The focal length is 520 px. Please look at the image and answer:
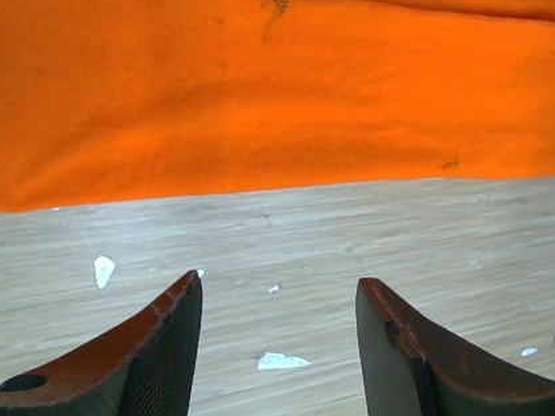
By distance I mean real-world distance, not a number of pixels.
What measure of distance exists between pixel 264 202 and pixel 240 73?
0.067 meters

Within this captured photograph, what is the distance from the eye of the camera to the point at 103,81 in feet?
0.715

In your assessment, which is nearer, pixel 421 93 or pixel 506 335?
pixel 421 93

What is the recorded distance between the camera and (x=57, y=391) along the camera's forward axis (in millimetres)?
69

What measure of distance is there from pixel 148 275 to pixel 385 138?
14.1 centimetres

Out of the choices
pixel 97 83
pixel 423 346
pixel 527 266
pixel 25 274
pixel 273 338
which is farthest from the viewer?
pixel 527 266

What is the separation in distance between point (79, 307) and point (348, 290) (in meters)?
0.152

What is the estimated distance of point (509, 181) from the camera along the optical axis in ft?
1.093

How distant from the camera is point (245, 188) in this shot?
25.9 centimetres

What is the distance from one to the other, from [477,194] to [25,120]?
0.839 ft

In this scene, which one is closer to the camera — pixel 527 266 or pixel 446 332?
pixel 446 332

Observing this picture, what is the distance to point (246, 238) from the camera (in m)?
0.275

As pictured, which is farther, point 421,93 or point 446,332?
point 421,93

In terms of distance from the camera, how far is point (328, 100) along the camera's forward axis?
0.844 ft

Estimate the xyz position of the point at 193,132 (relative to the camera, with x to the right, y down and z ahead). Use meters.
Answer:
(-0.038, -0.034, 0.240)

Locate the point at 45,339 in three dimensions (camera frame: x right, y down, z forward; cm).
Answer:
(-11.2, 6.4, 25.3)

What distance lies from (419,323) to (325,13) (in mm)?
175

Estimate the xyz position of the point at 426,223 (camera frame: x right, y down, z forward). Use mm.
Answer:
(92, 10, 320)

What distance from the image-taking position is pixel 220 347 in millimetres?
296

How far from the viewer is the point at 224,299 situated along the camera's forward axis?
0.284 metres

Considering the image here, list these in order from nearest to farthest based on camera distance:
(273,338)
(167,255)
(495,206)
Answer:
(167,255) → (273,338) → (495,206)

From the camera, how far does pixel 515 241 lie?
0.359 m

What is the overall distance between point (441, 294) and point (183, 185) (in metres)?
0.198
